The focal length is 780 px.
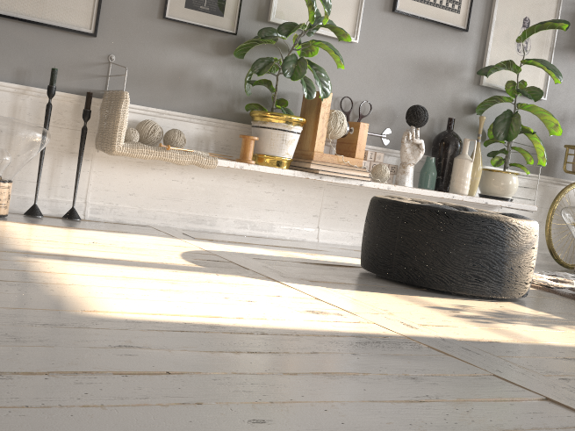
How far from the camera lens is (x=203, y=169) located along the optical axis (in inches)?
161

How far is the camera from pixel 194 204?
13.4ft

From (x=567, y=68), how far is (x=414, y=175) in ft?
4.76

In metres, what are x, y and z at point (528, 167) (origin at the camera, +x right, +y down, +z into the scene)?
(1.61, -0.33, 5.27)

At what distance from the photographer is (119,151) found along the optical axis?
139 inches

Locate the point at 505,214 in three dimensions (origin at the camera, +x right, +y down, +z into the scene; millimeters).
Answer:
(904, -6, 3286)

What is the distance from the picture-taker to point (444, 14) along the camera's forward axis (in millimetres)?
4725

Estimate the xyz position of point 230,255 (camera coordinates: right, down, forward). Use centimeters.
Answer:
(-24, 17, 326)

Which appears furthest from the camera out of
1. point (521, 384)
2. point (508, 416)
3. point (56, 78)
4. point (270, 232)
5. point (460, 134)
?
point (460, 134)

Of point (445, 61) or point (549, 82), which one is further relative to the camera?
point (549, 82)

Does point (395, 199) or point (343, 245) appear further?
point (343, 245)

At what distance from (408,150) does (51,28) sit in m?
2.09

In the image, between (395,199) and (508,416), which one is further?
(395,199)

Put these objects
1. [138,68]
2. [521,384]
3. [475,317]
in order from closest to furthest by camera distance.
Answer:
[521,384] < [475,317] < [138,68]

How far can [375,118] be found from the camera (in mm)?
4599

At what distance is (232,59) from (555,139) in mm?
2487

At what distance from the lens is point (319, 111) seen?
13.5 ft

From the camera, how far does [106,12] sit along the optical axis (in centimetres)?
372

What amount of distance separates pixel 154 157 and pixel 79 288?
1598 millimetres

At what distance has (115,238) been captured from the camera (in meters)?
3.23

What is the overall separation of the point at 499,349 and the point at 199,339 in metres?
0.90

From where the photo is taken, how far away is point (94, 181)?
3.80 meters

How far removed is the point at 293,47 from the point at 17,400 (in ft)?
9.91
